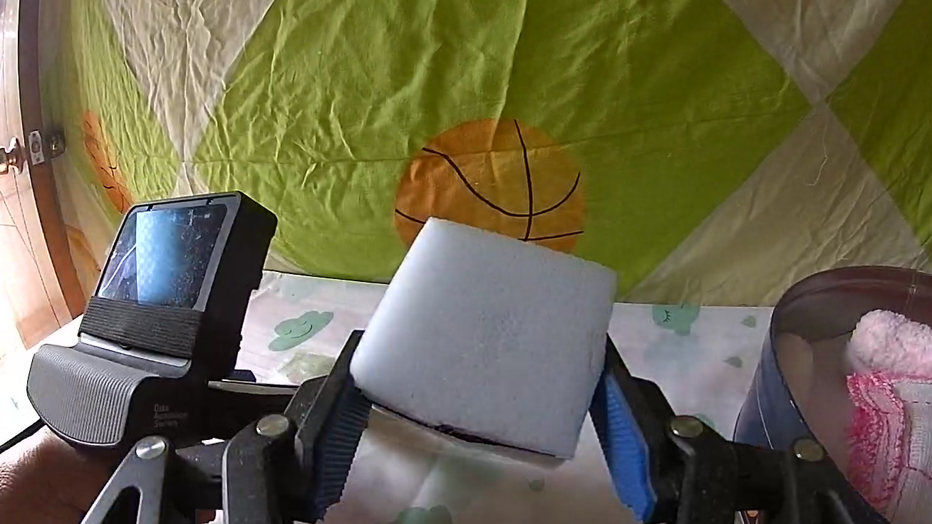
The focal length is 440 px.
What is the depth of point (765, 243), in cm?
30.1
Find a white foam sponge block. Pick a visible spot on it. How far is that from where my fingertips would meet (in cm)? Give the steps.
Where the fingertips would meet: at (480, 347), depth ≈ 12.9 cm
White foam sponge block: at (487, 335), depth ≈ 10.2 cm
Ahead = object depth - fingertip depth = 10.2 - 12.9 = -2.7 cm
Right of the fingertips ≈ 0.1 cm
Down from the fingertips ≈ -1.1 cm
Total distance = √(ahead² + right² + down²) = √((-2.7)² + 0.1² + (-1.1)²) = 2.9 cm
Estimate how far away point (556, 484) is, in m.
0.189
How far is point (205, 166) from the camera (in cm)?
38.2
